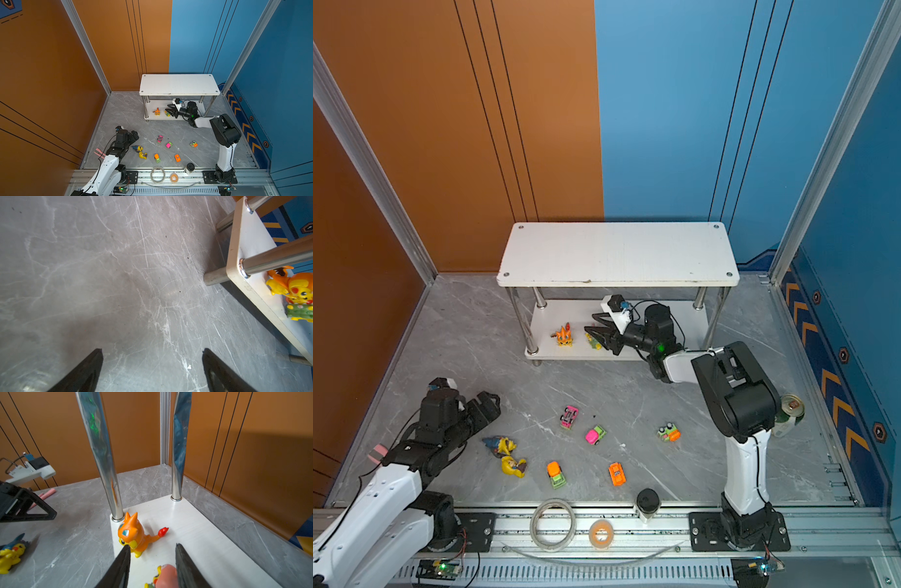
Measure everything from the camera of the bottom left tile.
the chrome post @ (x=99, y=451) less than 94 mm from the end effector fingertips
Answer yes or no.
No.
Depth of the orange figurine @ (x=133, y=536) from the viewer?
I'd estimate 154 mm.
What's the left-right separation from the fingertips to the orange figurine @ (x=133, y=536)?
25 mm left.
